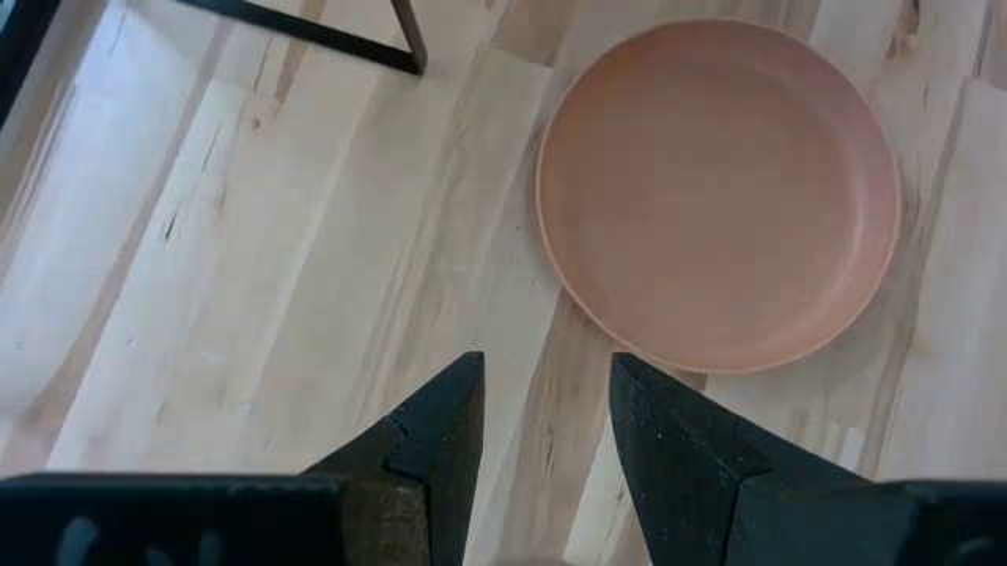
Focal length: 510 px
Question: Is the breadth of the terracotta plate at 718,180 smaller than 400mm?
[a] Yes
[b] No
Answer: [a] Yes

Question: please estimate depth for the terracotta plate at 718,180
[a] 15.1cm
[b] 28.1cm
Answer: [b] 28.1cm

